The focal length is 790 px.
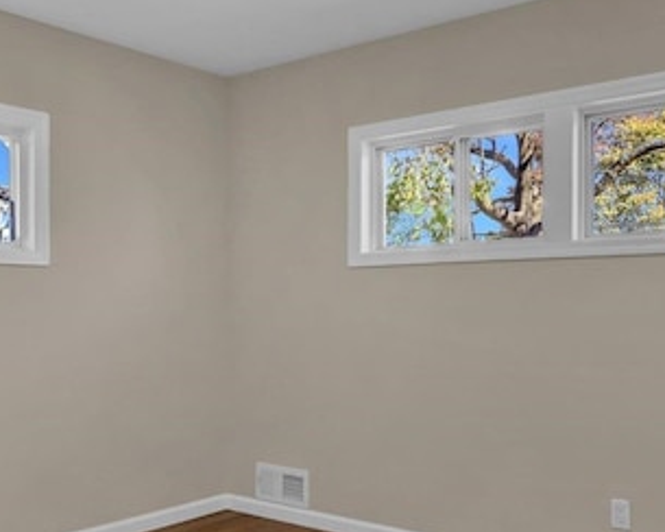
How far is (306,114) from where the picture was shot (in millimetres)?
4752

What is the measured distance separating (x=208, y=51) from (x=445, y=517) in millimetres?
2898

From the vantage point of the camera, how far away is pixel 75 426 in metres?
4.03

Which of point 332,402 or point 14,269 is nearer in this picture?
point 14,269

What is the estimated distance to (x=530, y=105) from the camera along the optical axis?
3961mm

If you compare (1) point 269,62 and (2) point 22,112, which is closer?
(2) point 22,112

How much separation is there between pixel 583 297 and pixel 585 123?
822 millimetres

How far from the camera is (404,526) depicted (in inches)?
166

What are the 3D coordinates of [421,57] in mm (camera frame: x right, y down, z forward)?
(458, -1106, 4334)

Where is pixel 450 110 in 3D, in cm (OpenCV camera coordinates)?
(59, -80, 420)

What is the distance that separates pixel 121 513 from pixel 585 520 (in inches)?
93.8

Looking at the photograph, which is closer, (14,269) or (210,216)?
(14,269)

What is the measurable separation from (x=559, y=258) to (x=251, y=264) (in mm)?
1909

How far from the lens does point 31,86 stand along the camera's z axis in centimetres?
391

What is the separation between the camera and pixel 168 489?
4.55 metres

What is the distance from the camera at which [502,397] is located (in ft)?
13.0

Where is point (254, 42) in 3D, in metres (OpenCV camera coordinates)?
(-0.45, -1.26, 4.46)

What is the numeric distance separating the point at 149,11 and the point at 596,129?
2.24m

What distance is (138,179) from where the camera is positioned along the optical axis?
14.7 feet

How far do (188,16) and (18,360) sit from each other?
1949 millimetres

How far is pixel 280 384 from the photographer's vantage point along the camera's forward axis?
4771mm
